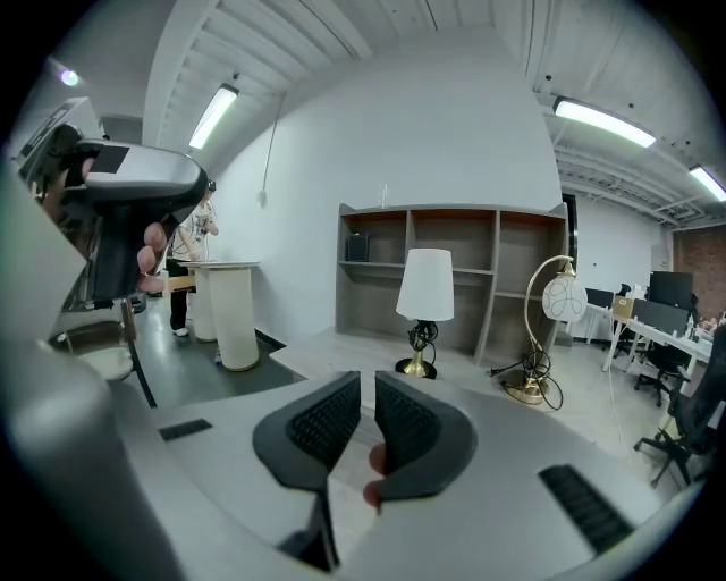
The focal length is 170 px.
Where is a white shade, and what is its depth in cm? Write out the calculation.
Position in the image: (427, 287)
Opposite edges: (424, 249), (424, 320)
Apparent size = 320 - 249 = 71 px
True size ≈ 16.5 cm
Distance from the camera = focal length · true size / apparent size = 170 · 16.5 / 71 = 39.5 cm
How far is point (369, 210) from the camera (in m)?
0.631
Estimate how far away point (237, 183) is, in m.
1.491
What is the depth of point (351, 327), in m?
0.843
